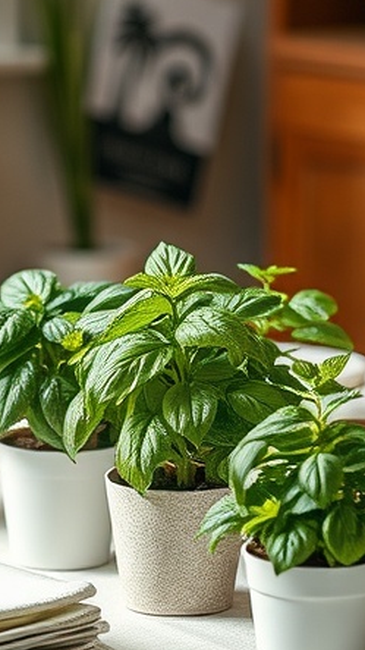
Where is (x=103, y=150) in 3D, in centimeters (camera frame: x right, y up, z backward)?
(-16, 35, -425)

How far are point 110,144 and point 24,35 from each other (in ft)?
0.95

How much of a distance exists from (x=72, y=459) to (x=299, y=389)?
0.16 meters

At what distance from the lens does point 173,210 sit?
14.4ft

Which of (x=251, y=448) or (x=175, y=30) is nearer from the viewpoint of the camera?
(x=251, y=448)

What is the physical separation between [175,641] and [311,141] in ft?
9.02

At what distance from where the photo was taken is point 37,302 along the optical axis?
1547 mm

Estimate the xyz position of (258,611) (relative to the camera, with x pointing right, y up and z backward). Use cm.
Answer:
(5, -18, -131)

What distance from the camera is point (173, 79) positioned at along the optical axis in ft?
14.1

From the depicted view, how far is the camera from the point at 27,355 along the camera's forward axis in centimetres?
149

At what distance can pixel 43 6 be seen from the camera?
13.3ft

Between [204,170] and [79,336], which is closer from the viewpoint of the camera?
[79,336]

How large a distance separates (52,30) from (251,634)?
2.75 m

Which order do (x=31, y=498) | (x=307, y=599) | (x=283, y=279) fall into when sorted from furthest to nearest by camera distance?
(x=283, y=279)
(x=31, y=498)
(x=307, y=599)

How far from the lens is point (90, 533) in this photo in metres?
1.54

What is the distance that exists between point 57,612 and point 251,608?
0.14m

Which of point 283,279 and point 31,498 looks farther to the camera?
point 283,279

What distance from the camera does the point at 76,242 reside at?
4.11 m

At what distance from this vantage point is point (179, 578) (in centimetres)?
143

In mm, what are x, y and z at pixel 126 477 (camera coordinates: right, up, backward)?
(-36, -99, -1370)

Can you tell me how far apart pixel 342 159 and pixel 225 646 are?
270 centimetres

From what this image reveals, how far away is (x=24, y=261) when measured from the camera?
4.22 m

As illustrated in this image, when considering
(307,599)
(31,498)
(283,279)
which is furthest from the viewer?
(283,279)
